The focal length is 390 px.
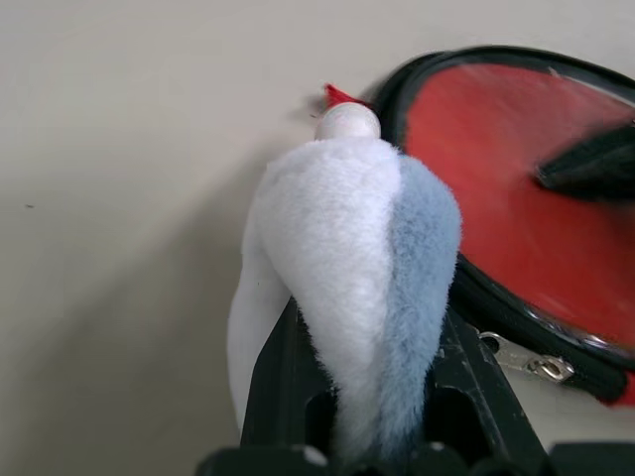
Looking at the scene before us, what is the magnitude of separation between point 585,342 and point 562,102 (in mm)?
130

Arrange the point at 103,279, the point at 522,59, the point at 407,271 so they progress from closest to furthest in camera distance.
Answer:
1. the point at 407,271
2. the point at 103,279
3. the point at 522,59

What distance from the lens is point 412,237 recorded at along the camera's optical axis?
0.062 metres

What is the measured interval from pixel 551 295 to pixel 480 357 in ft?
0.261

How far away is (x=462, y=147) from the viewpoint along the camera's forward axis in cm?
15.7

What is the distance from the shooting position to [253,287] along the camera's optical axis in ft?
0.285

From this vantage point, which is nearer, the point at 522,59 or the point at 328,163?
the point at 328,163

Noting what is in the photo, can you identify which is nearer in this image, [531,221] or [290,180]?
[290,180]

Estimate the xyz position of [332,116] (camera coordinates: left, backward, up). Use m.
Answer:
(-0.005, -0.118, 0.037)

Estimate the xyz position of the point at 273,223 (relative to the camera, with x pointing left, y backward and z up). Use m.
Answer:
(0.008, -0.072, 0.003)

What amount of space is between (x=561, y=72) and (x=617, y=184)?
8.0 centimetres

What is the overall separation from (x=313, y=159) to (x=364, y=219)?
0.054 ft

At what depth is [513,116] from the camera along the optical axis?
0.176 m

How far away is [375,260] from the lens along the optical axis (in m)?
0.060

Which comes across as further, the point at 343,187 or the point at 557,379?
the point at 557,379

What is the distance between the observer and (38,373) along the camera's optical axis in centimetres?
9.4

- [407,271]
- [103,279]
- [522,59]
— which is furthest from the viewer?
[522,59]

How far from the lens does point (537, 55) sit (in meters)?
0.197

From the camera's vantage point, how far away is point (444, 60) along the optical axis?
0.589 feet

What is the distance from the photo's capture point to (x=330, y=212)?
0.208ft

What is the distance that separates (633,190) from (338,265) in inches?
6.22

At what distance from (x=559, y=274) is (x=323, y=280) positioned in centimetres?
11.0

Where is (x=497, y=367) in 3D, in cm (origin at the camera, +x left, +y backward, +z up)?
(-2.9, -6.3, -2.1)
